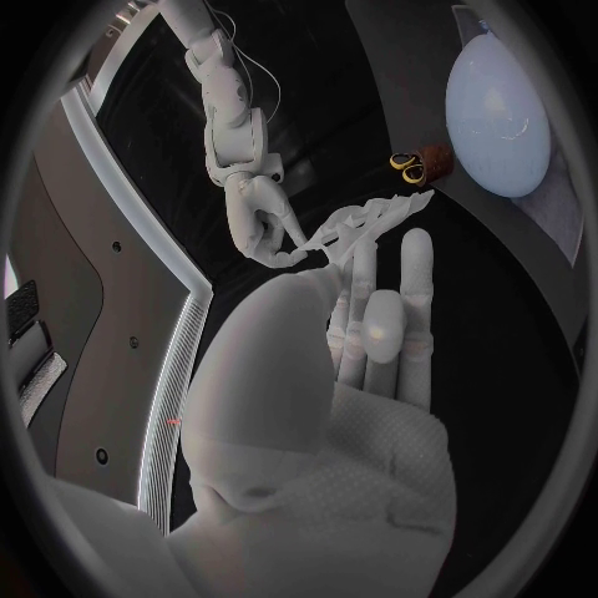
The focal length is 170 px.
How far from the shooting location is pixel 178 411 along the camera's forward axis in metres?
0.915

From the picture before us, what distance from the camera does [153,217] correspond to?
102.4cm

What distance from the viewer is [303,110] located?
793 millimetres
